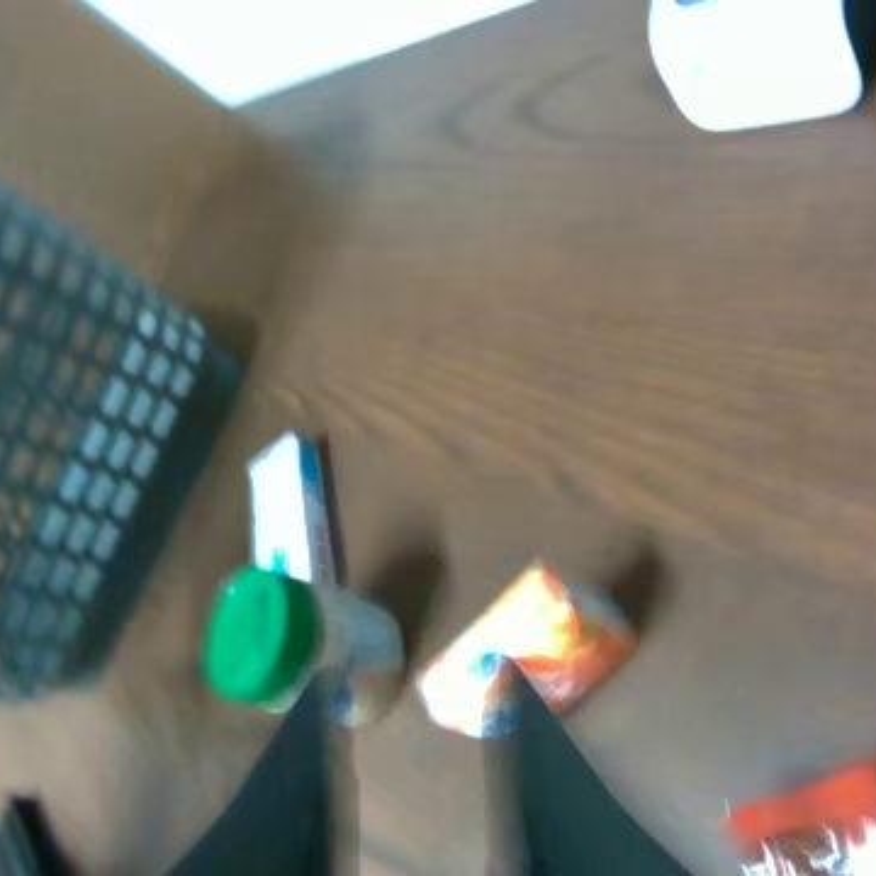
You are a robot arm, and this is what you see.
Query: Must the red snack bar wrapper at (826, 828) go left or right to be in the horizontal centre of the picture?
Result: Left.
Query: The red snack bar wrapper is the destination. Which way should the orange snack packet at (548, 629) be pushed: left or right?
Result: Right.
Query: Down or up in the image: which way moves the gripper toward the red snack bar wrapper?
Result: Down.
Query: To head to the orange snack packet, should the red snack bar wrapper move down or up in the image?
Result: Up.
